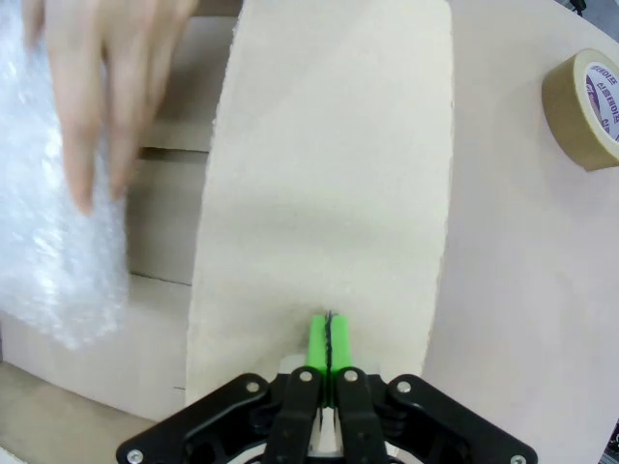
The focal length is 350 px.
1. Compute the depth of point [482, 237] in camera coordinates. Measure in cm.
25.0 cm
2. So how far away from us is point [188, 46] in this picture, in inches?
9.5 in
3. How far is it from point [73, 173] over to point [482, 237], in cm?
27.7 cm
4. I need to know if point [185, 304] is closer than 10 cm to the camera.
Nope
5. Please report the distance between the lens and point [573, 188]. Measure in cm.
25.3 cm
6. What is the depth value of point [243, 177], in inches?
5.8 in
